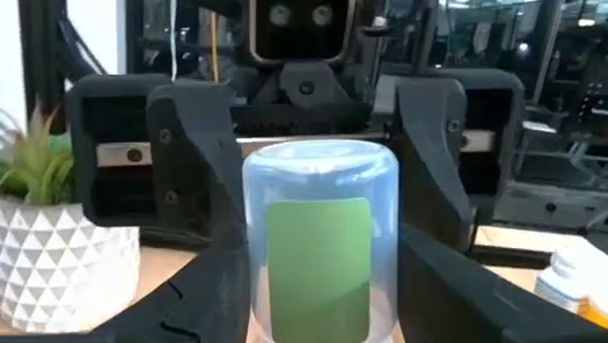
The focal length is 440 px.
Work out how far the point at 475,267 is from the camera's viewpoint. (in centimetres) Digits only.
8.1
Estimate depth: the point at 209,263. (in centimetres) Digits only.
8.1
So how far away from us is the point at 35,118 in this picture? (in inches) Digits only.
14.2
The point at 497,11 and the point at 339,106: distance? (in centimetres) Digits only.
357.4
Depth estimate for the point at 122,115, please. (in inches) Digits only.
6.6
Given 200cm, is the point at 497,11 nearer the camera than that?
no
